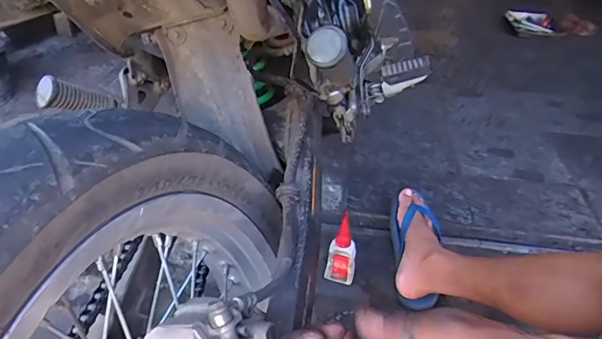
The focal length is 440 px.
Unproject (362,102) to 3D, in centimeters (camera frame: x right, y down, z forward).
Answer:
(10.3, -11.1, 73.0)

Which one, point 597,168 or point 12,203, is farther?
point 597,168

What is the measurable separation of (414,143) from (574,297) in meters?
0.69

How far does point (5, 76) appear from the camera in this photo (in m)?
1.32

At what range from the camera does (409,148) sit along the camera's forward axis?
120.7 cm

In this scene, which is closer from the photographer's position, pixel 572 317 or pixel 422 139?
pixel 572 317

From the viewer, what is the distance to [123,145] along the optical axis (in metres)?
0.31

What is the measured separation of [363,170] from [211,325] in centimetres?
82.3

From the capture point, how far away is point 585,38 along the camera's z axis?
185.9 centimetres

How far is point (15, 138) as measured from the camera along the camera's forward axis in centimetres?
26.6

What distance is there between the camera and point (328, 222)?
39.51 inches

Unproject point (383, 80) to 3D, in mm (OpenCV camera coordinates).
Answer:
(138, -150, 738)

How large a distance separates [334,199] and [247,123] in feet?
1.71

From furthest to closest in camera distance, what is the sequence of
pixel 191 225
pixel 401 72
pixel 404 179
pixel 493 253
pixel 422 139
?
pixel 422 139
pixel 404 179
pixel 493 253
pixel 401 72
pixel 191 225

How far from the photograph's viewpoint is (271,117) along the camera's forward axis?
60.4 cm

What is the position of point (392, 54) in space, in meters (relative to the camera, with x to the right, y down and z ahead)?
(0.256, -0.322, 1.224)

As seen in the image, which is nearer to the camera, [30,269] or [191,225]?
[30,269]

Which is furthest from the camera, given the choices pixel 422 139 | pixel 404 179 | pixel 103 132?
pixel 422 139

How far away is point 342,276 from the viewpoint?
2.829 feet

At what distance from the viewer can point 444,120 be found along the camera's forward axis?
1.33m

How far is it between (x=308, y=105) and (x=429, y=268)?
1.362ft

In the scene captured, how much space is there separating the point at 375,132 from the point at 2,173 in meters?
1.09
